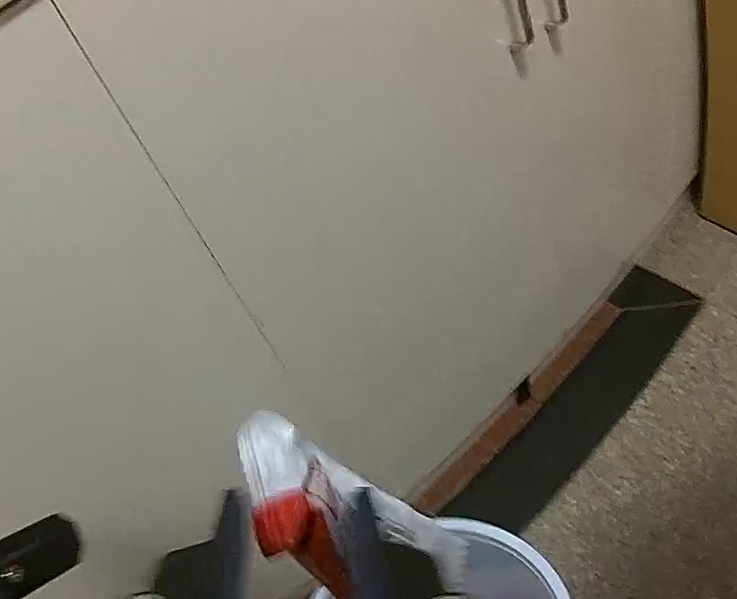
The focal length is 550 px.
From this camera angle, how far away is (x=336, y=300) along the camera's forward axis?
0.470m

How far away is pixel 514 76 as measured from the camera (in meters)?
0.500

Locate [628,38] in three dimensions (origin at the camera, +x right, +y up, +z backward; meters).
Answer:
(0.345, 0.347, -0.610)

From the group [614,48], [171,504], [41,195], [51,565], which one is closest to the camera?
[51,565]

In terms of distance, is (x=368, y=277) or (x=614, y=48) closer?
(x=368, y=277)

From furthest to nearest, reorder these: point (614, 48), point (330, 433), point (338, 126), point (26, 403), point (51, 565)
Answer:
point (614, 48), point (330, 433), point (338, 126), point (26, 403), point (51, 565)

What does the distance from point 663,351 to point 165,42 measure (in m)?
0.817

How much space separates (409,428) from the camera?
62.7cm

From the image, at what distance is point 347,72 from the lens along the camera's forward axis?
0.384 m

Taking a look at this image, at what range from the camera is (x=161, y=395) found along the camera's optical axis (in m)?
0.391

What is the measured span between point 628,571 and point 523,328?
0.351m

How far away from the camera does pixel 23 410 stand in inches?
12.49

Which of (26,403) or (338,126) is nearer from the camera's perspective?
(26,403)

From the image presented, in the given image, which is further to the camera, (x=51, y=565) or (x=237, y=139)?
(x=237, y=139)

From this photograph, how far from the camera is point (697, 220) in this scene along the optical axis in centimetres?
97.2

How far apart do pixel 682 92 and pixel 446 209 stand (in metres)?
0.603

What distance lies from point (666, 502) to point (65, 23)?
0.814m

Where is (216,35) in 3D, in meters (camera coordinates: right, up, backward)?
(-0.089, 0.168, -0.310)

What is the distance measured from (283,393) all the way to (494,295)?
0.280 meters

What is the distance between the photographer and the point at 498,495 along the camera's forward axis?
2.391 ft

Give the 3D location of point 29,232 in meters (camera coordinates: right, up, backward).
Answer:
(-0.197, 0.045, -0.281)

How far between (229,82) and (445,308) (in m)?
0.333

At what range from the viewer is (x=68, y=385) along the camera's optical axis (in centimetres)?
33.5
